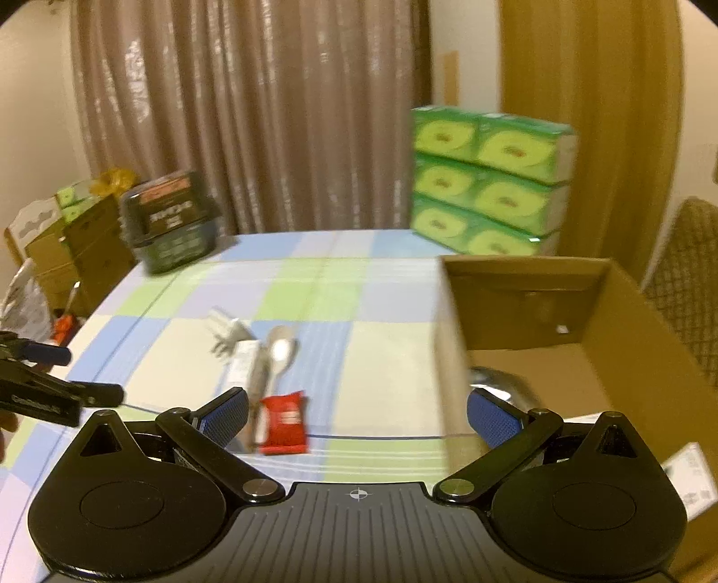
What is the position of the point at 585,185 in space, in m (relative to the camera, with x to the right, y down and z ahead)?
(0.484, -0.266, 0.558)

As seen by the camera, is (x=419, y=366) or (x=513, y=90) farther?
(x=513, y=90)

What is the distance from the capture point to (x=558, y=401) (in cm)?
31.7

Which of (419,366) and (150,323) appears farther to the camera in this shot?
(150,323)

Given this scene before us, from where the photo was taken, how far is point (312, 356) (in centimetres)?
40.5

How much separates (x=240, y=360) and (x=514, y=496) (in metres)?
0.338

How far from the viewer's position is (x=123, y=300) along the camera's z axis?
0.528 m

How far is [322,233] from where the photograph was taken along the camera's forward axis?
670 mm

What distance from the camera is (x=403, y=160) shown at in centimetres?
134.0

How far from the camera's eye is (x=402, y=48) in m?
1.029

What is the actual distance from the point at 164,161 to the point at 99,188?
14.37 inches

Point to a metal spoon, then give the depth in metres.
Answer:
(281, 354), 0.399 metres

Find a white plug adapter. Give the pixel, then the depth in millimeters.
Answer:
(227, 336), 366 millimeters

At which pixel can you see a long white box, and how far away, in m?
(244, 363), 0.347 m

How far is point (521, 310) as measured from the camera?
1.133 ft

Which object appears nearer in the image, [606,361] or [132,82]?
[606,361]

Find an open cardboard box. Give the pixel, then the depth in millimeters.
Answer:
(560, 371), 348 millimeters

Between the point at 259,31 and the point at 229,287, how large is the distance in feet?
4.070

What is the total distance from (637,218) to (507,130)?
50.8 cm

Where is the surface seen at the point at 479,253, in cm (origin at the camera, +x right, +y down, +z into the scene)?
(20.3, -9.6, 53.3)

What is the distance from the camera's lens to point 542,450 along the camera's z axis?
69 millimetres

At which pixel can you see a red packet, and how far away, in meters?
[283,422], 0.311 meters
